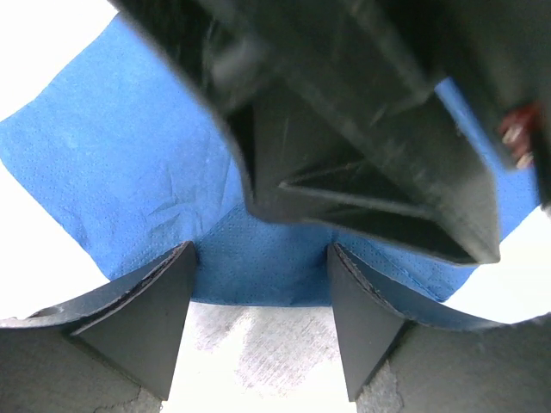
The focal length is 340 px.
Q: What distance separates the point at [275, 292] from the point at [97, 195] in cm?
A: 9
Q: Estimate the camera's range to the point at [188, 393]. In cm, please.
A: 15
Q: Which object, the point at [97, 195] or the point at [327, 159], has more distance to the camera?
A: point at [97, 195]
Q: Guess how far the point at [201, 233] is from the lens. In cm, please.
A: 15
Q: what is distance of the point at [275, 292] to the camera
In cm, please.
A: 15
Q: Estimate the camera's range to the point at [39, 124]. In cm, please.
A: 16
